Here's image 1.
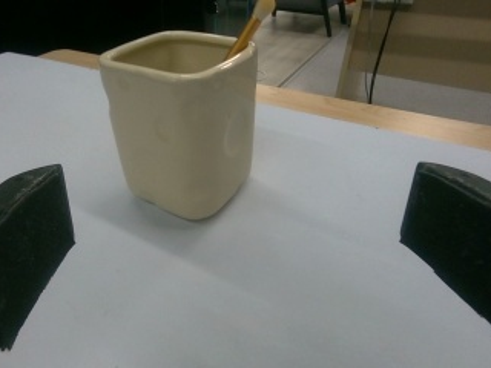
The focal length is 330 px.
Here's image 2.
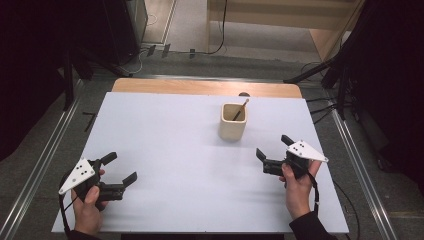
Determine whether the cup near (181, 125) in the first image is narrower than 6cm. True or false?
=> false
